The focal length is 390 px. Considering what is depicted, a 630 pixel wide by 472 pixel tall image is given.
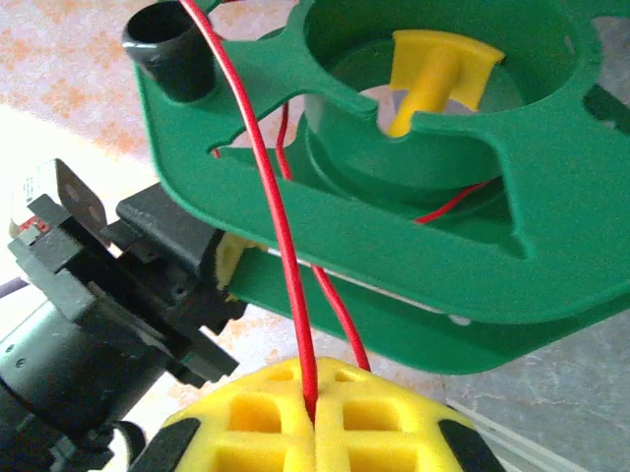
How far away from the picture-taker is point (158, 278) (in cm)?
15.5

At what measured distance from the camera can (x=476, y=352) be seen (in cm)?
14.0

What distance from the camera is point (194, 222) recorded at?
0.16m

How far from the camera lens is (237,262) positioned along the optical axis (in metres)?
0.17

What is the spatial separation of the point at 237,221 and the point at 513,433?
0.44 meters

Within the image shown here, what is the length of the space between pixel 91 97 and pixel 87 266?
52.1 centimetres

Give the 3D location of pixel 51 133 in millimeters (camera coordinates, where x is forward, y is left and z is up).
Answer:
(526, 369, 138)

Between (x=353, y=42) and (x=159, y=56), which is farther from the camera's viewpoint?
(x=353, y=42)

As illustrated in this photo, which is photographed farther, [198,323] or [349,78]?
[349,78]

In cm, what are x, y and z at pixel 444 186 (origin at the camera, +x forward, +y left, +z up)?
(16.6, -5.4, 2.0)

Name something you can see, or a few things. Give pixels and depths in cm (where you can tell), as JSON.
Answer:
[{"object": "black knob", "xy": [167, 45], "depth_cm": 12.4}, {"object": "yellow peg", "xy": [433, 74], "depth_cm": 21.3}, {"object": "red cable", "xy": [279, 224]}]

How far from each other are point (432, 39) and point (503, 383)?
366 millimetres

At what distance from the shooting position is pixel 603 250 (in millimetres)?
104

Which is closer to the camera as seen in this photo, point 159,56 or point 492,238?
point 159,56

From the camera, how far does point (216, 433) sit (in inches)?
2.39

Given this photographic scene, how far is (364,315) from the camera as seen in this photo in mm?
152

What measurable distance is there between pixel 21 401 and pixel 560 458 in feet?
1.39

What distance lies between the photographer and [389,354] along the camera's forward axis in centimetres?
14.4
